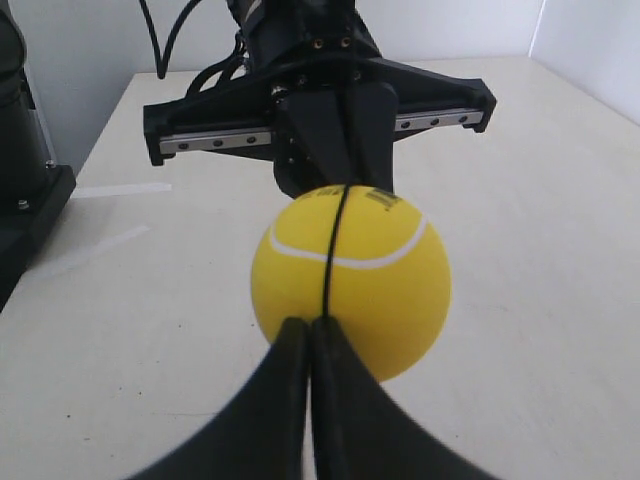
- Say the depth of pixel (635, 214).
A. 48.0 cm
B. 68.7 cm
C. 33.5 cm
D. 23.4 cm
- A
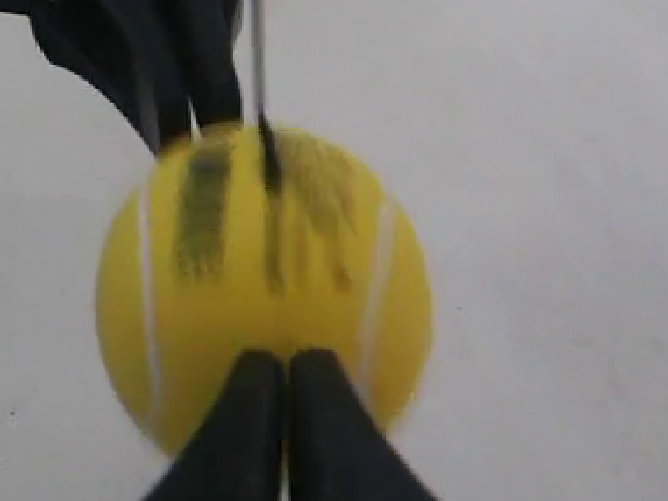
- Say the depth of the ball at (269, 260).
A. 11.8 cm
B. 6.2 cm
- A
